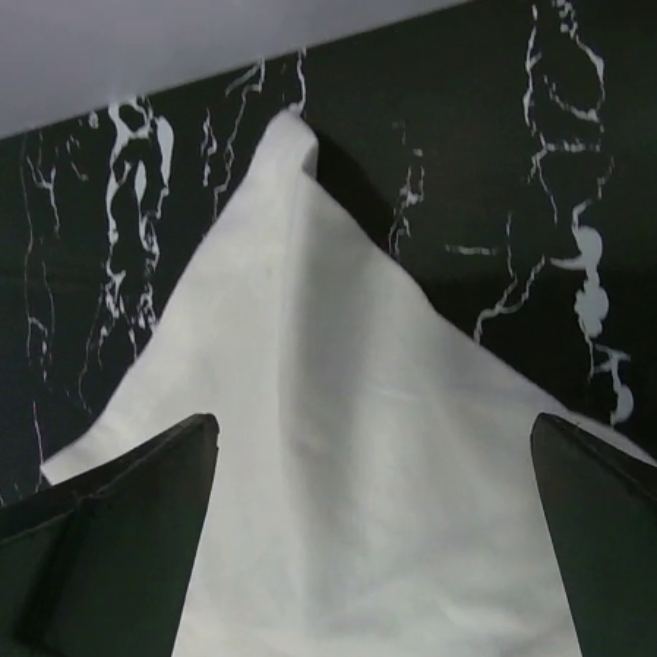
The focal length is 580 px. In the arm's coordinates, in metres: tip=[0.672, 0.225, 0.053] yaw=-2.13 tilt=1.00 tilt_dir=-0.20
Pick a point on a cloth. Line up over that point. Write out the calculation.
Cloth: pixel (378, 559)
Where the gripper would land: (414, 421)
Gap right in the picture: about -0.014 m
Gap up in the picture: about -0.044 m
Picture right, in the arm's axes = (cos(yaw), sin(yaw)) = (cos(-2.13), sin(-2.13)) = (-0.531, -0.848)
Picture up, in the arm's axes = (-sin(yaw), cos(yaw)) = (0.848, -0.531)
Move = gap right * picture right + gap up * picture up = -0.014 * (-0.531, -0.848) + (-0.044) * (0.848, -0.531) = (-0.030, 0.035) m
Goal = tip + move = (0.672, 0.225) + (-0.030, 0.035) = (0.642, 0.260) m
Distance to move = sqrt((-0.030)^2 + 0.035^2) = 0.046 m
Lined up already (within 0.02 m)? 0.046 >= 0.02, so no
